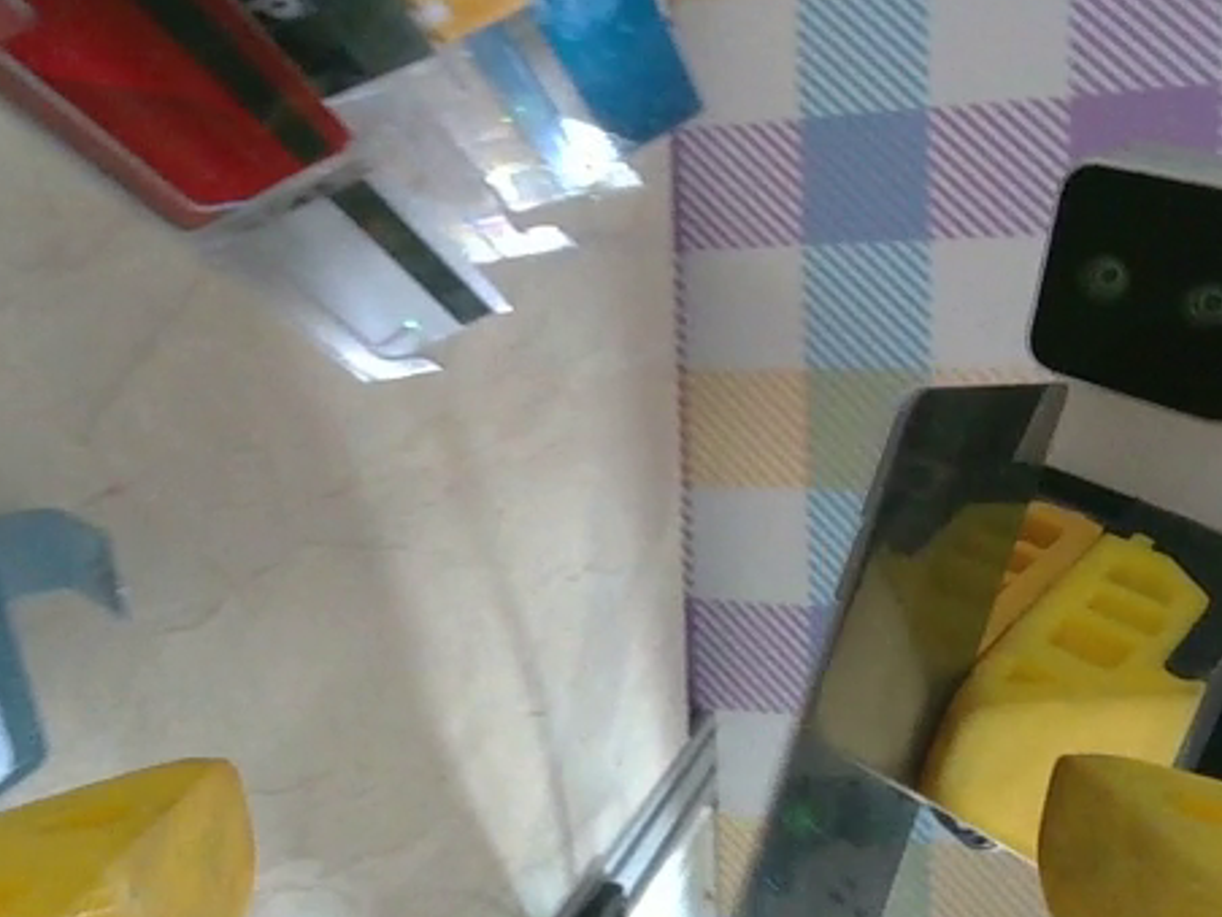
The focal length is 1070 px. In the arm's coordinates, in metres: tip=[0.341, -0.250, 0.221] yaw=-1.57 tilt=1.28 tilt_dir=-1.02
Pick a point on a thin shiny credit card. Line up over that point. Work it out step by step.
Thin shiny credit card: pixel (893, 628)
Spot straight below the gripper: left of the image
Offset right in the image ≈ 0.037 m
Offset up in the image ≈ 0.012 m
Image right, in the arm's axes = (cos(yaw), sin(yaw)) = (cos(-1.57), sin(-1.57)) = (0.001, -1.000)
Image up, in the arm's axes = (-sin(yaw), cos(yaw)) = (1.000, 0.001)
Move = offset right × image right + offset up × image up = 0.037 × (0.001, -1.000) + 0.012 × (1.000, 0.001) = (0.012, -0.037) m
New position = tip + move = (0.341, -0.250) + (0.012, -0.037) = (0.353, -0.287) m
Distance to move = √(0.012² + (-0.037)²) = 0.039 m
Lined up to begin with (within 0.02 m)? 0.039 ≥ 0.02, so no
